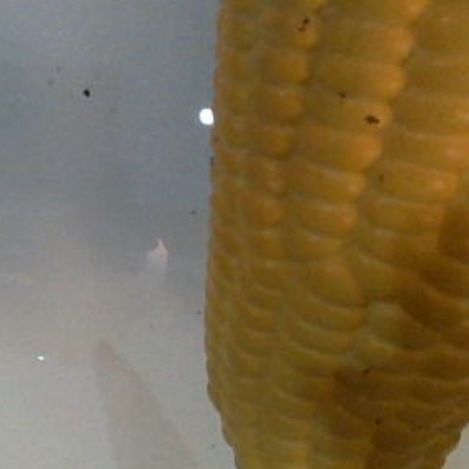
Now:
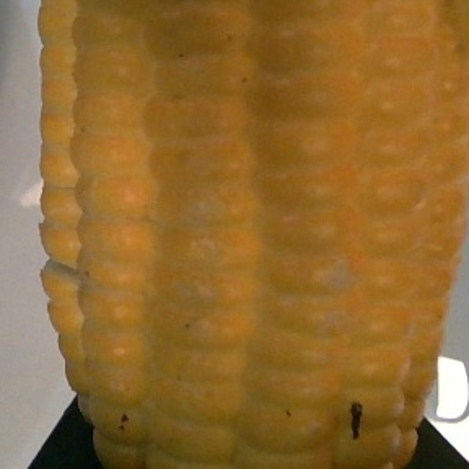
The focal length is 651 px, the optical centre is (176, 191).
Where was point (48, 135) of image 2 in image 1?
moved
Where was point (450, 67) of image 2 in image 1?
moved
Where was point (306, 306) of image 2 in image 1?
moved
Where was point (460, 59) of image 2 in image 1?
moved
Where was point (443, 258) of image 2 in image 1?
moved
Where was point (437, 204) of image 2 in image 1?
moved
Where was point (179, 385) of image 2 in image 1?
moved
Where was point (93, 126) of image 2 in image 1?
moved
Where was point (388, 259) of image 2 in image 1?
moved
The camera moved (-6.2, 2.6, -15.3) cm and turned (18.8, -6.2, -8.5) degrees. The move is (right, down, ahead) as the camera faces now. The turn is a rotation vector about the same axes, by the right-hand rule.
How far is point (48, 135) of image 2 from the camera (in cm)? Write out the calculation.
Same point in image 1: it moved, so can't triangulate
Depth ≈ 6.9 cm
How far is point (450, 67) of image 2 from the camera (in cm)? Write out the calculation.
Same point in image 1: it moved, so can't triangulate
Depth ≈ 6.3 cm
